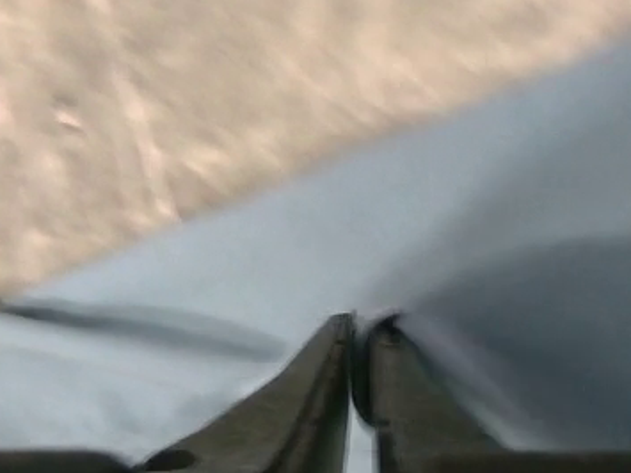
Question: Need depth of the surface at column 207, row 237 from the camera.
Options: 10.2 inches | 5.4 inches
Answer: 10.2 inches

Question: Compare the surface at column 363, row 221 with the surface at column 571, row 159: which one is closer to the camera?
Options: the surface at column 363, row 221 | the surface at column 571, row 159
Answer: the surface at column 571, row 159

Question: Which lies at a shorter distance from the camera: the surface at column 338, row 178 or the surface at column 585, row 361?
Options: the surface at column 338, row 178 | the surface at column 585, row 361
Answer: the surface at column 585, row 361

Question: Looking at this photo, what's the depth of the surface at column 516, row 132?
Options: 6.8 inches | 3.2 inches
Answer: 6.8 inches

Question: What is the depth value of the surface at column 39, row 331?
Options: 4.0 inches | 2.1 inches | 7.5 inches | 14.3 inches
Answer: 14.3 inches

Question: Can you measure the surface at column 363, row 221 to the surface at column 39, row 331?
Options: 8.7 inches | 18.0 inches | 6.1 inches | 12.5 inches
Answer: 8.7 inches

